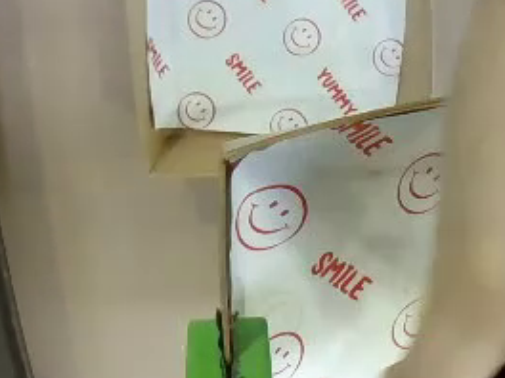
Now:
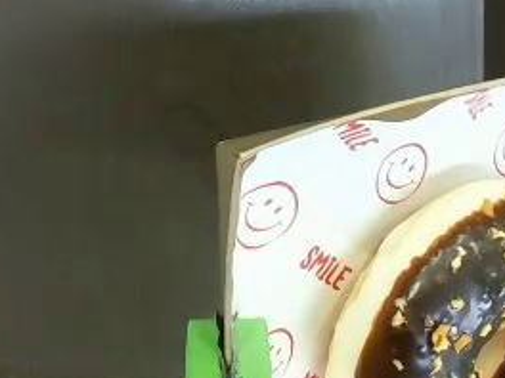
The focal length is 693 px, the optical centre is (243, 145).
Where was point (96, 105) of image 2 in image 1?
out of view
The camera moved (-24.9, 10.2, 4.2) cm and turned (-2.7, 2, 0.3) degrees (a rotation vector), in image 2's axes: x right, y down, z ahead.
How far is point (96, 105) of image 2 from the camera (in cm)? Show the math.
Match in image 1: out of view, so can't triangulate
Depth by eye ~ 28.2 cm
